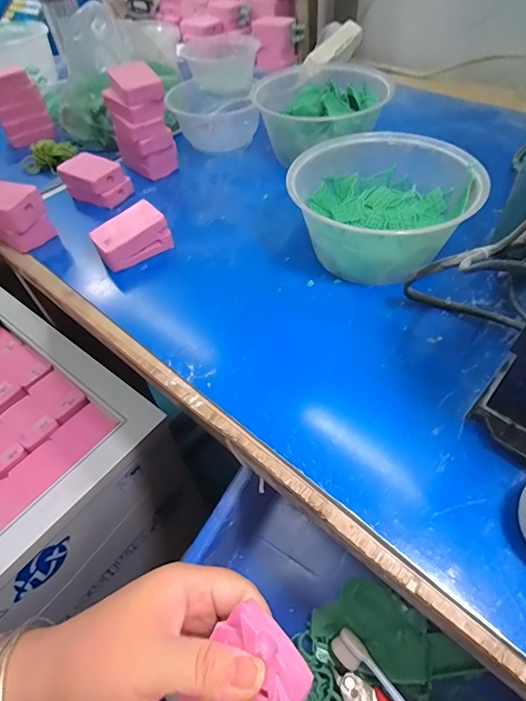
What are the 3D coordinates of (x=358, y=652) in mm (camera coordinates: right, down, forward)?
(72, 226, 310)

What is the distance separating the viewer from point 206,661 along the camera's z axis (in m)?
0.182

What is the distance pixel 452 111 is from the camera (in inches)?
23.82

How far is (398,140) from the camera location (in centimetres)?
41.6

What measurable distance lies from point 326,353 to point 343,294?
2.84 inches

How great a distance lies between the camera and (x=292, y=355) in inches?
13.62

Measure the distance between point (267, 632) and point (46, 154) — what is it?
629mm

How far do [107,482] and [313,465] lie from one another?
0.926 feet

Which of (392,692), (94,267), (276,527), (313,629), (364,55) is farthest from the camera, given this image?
(364,55)

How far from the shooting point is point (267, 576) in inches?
14.73

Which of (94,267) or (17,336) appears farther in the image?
(17,336)

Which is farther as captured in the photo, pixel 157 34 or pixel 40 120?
pixel 157 34

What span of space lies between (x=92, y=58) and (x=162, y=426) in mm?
540

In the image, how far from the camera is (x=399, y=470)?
0.902 feet

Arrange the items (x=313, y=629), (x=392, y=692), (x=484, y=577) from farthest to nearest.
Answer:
(x=313, y=629)
(x=392, y=692)
(x=484, y=577)

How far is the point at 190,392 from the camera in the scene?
1.069 feet

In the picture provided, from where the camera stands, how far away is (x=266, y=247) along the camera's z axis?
43.7 centimetres

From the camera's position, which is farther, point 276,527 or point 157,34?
point 157,34

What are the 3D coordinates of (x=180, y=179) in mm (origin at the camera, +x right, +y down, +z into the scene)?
(-108, -223, 542)

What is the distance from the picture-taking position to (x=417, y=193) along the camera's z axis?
417 millimetres

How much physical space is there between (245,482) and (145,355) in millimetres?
134

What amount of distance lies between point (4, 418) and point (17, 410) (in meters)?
0.017

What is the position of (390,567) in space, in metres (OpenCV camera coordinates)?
(0.074, 0.126, 0.243)
